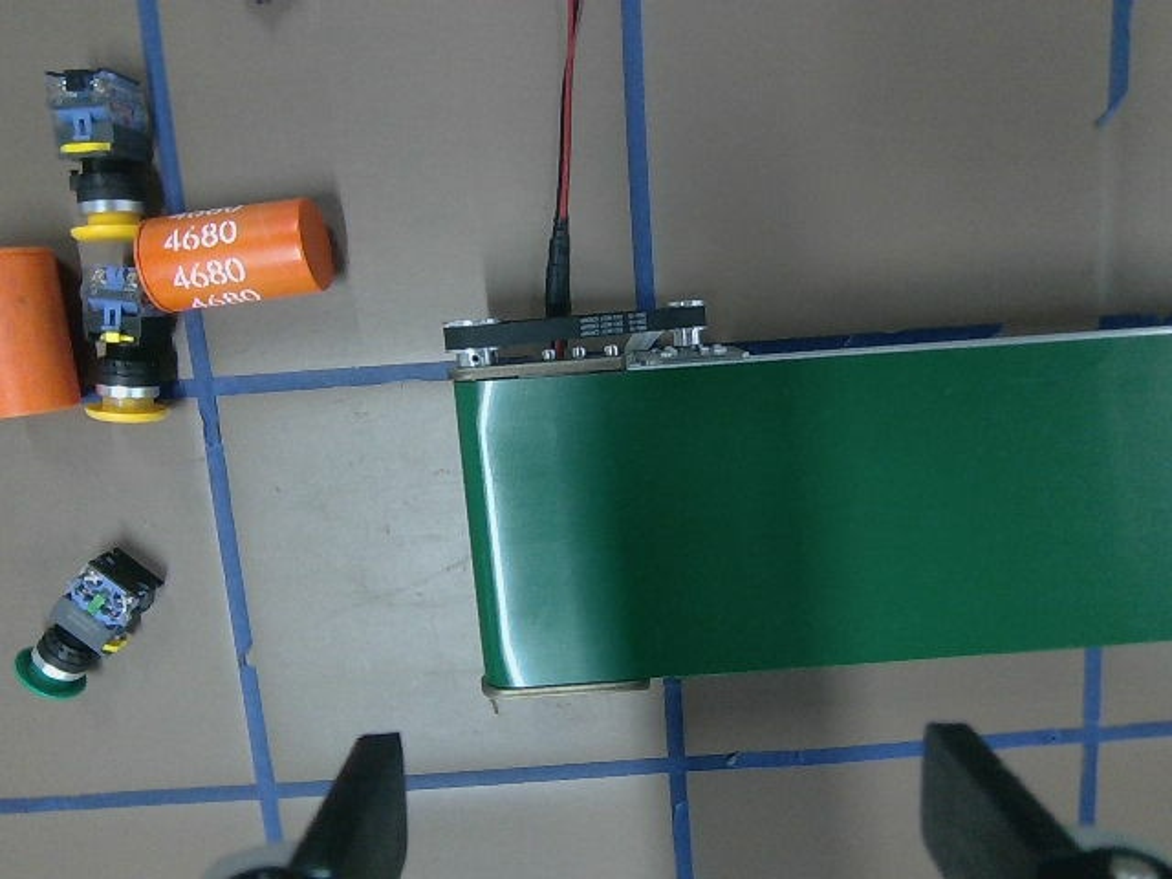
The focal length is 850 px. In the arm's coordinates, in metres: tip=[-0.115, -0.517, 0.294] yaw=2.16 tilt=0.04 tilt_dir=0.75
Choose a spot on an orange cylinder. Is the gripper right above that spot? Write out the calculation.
Orange cylinder: at (242, 255)
Where the gripper would land: (618, 493)
Offset right in the picture ~ -0.175 m
Offset up in the picture ~ 0.113 m
Picture right, in the arm's axes = (cos(yaw), sin(yaw)) = (cos(2.16), sin(2.16)) = (-0.556, 0.831)
Picture up, in the arm's axes = (-sin(yaw), cos(yaw)) = (-0.831, -0.556)
Move = offset right * picture right + offset up * picture up = -0.175 * (-0.556, 0.831) + 0.113 * (-0.831, -0.556) = (0.003, -0.208) m
Goal = tip + move = (-0.115, -0.517) + (0.003, -0.208) = (-0.112, -0.725) m
Length of the move = sqrt(0.003**2 + (-0.208)**2) = 0.208 m
Lined up (within 0.02 m)? 0.208 >= 0.02, so no
